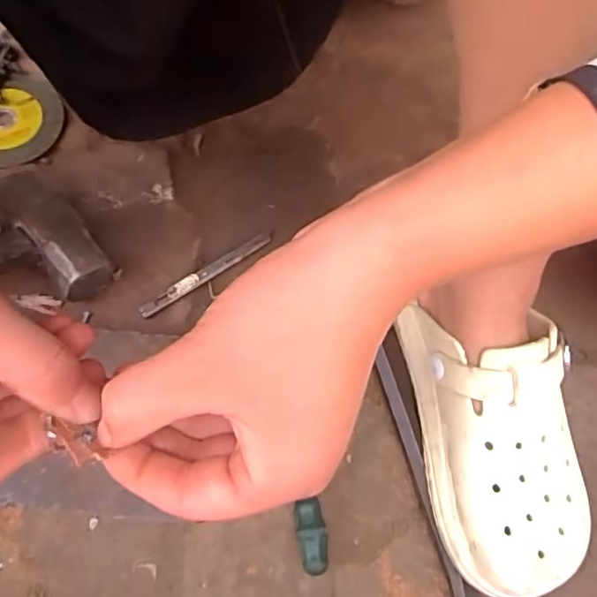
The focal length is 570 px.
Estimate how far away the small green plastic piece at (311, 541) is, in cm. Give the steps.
Edge pixels: (304, 499), (320, 575)
Physical size ≈ 5.4 cm
Apparent size = √((320 - 304)² + (575 - 499)²) = 78 px
Distance from the camera = focal length · physical size / apparent size = 570 · 5.4 / 78 = 39.5 cm
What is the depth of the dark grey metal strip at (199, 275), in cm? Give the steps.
Edge pixels: (139, 314), (271, 234)
Physical size ≈ 12.7 cm
Apparent size = √((271 - 139)² + (314 - 234)²) = 154 px
Distance from the camera = focal length · physical size / apparent size = 570 · 12.7 / 154 = 47.0 cm
